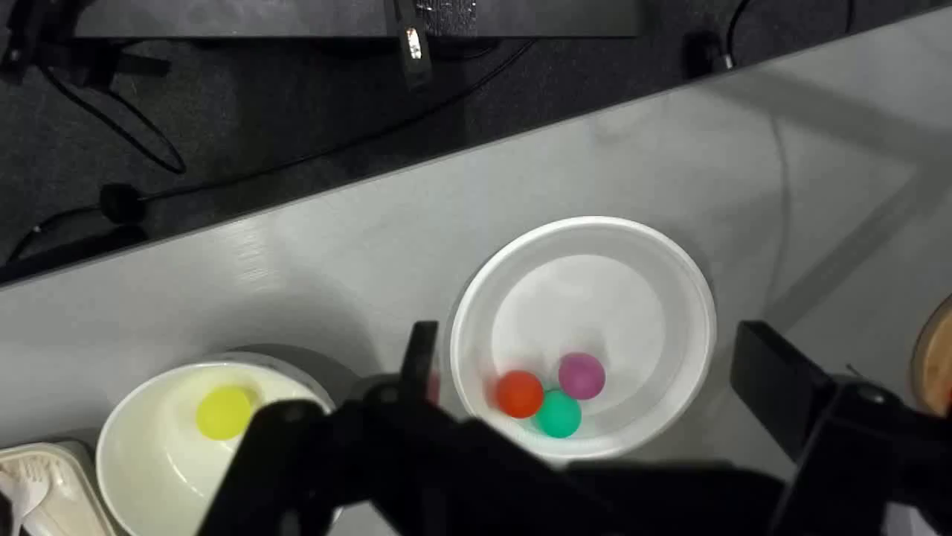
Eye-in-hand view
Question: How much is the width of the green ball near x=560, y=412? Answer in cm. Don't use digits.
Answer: three centimetres

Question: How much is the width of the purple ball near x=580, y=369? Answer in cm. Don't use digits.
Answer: four centimetres

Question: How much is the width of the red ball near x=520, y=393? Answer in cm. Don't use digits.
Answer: four centimetres

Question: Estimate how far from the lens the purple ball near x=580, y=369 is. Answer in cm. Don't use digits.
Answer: forty-five centimetres

